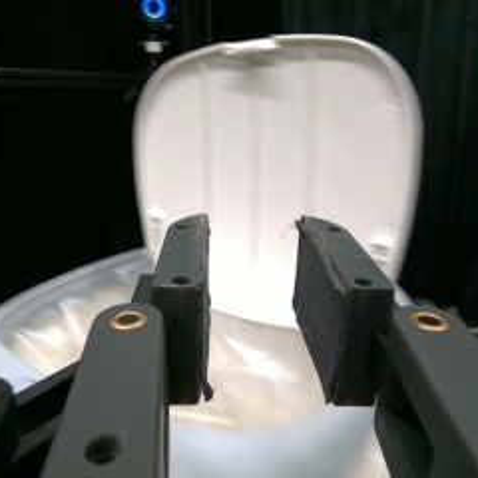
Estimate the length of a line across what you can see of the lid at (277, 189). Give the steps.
Actual size ≈ 15.4 cm
Edges: (277, 36), (277, 323)
Size in the image = 323 - 36 = 287 px
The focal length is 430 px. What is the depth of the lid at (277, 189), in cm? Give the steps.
Distance = focal length × actual size / size in the image = 430 × 15.4 / 287 = 23.1 cm
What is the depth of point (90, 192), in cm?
124.1
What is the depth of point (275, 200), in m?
0.239
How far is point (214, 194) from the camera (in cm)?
26.1
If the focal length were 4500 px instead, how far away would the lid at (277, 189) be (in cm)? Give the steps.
Distance = focal length × actual size / size in the image = 4500 × 15.4 / 287 = 241.5 cm
